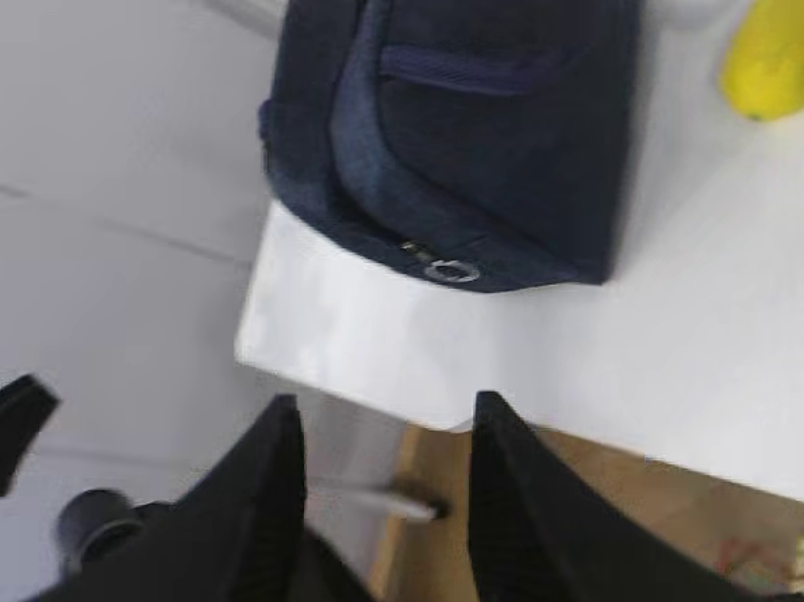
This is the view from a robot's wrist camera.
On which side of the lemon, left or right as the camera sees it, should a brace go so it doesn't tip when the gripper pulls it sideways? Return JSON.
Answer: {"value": "left"}
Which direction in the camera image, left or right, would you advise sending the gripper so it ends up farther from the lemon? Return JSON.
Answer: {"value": "left"}
